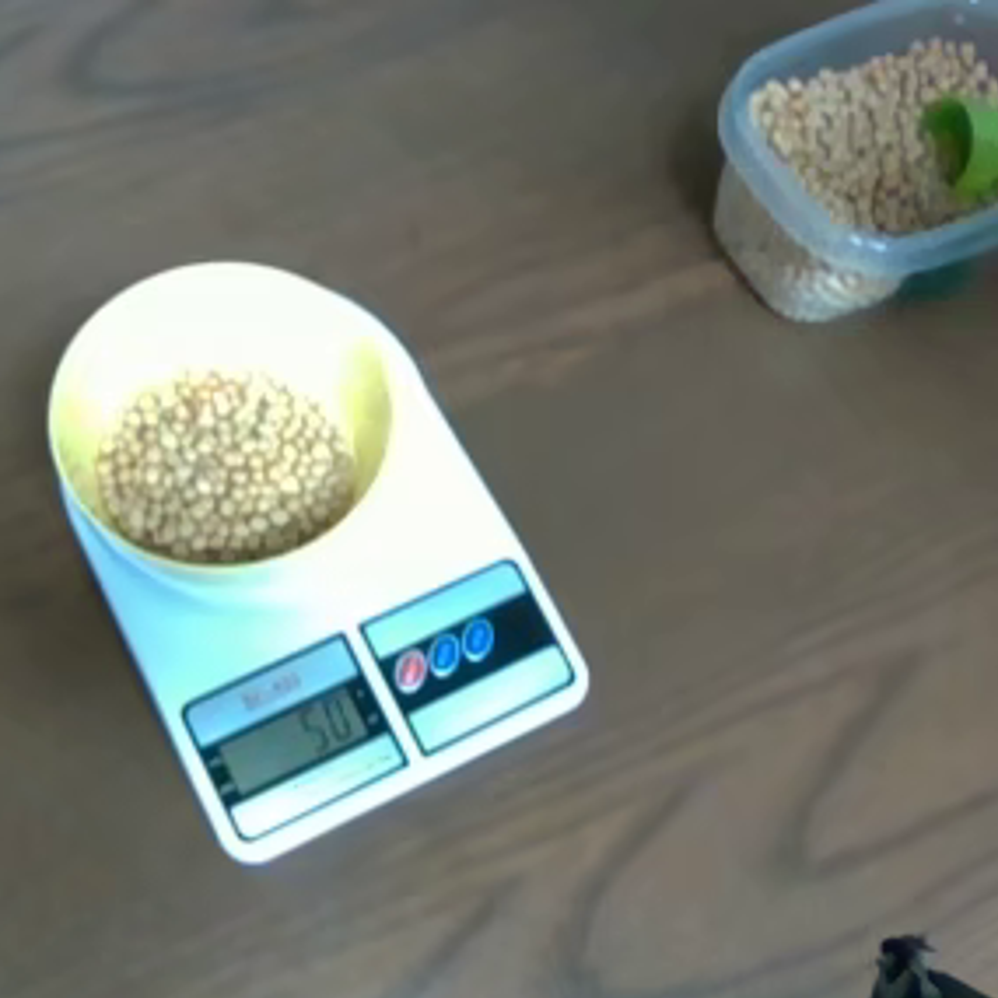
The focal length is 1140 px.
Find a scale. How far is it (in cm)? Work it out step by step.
Location: (362, 660)
Endpoints: (162, 275), (418, 785)
Span in pixels = sqrt((418 - 162)**2 + (785 - 275)**2) = 571 px
True span ~ 20.4 cm
Distance = focal length * true span / span in pixels = 1140 * 20.4 / 571 = 40.7 cm
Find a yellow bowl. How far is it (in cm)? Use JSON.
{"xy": [222, 316], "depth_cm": 41.6}
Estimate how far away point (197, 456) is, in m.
0.42
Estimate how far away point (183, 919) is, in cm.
40.7
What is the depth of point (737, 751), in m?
0.44
